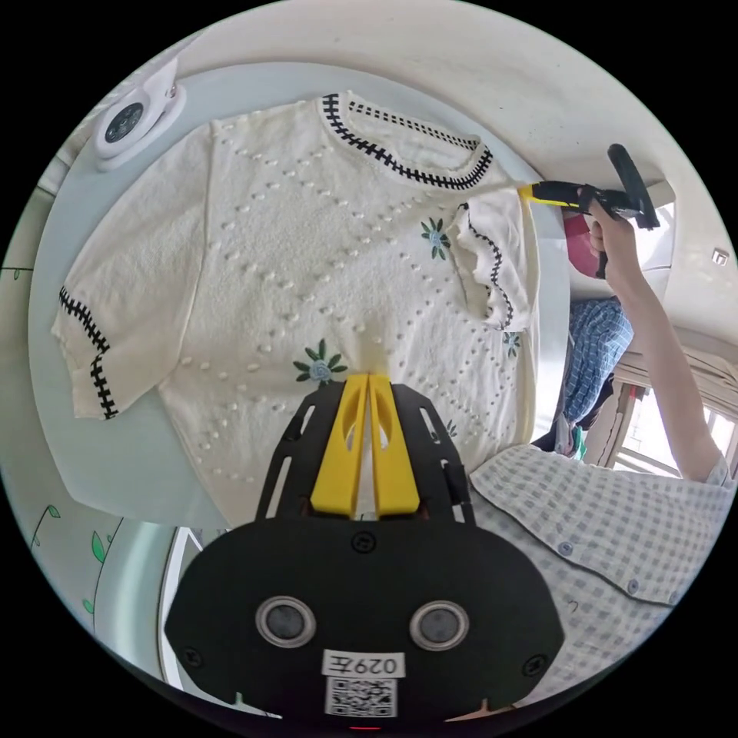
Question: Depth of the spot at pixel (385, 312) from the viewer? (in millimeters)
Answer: Approx. 183 mm

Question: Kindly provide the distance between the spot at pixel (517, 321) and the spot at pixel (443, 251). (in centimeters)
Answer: Approx. 14.8 cm

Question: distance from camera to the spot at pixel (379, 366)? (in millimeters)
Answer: Approx. 191 mm

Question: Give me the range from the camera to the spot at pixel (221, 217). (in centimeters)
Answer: Approx. 11.1 cm

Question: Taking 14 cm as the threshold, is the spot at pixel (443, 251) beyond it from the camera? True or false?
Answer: True

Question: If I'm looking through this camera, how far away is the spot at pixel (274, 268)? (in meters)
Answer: Approx. 0.139 m

